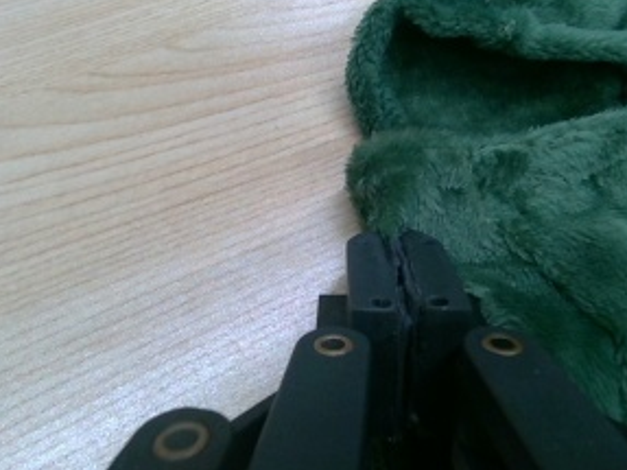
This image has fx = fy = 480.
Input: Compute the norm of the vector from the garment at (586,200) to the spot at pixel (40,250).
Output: I get 122 millimeters.
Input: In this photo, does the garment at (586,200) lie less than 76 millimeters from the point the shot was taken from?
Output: Nope
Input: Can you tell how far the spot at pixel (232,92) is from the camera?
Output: 133 millimeters from the camera.
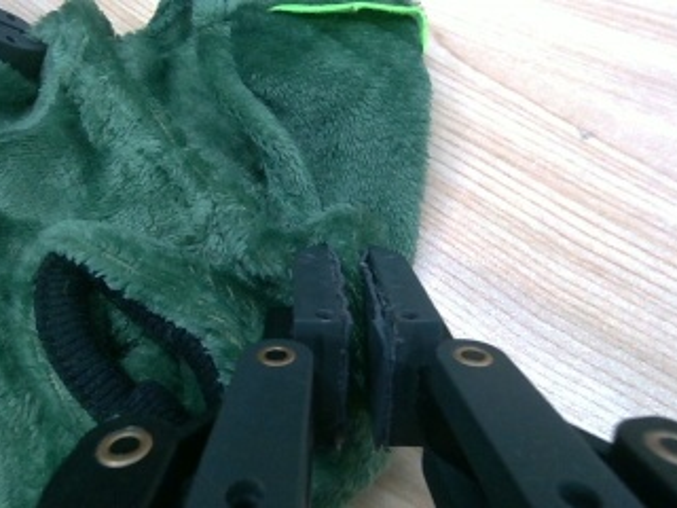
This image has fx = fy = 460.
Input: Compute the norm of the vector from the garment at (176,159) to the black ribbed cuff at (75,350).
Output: I get 48 millimeters.
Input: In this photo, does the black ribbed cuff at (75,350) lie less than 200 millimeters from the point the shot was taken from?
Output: Yep
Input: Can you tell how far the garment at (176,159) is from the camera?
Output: 107 millimeters from the camera.
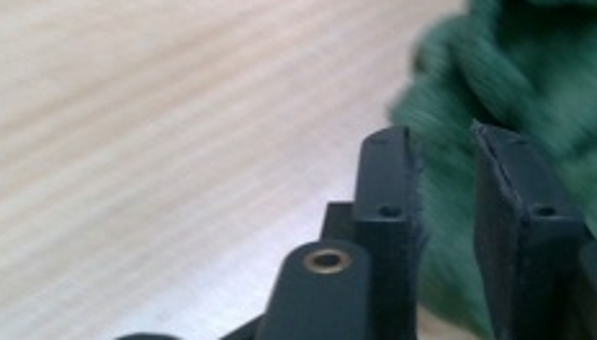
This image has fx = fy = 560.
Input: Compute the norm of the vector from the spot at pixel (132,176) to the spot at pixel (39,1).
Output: I get 86 millimeters.
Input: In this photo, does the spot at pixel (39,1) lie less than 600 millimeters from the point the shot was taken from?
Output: Yep
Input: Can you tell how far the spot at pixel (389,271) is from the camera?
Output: 73 millimeters from the camera.
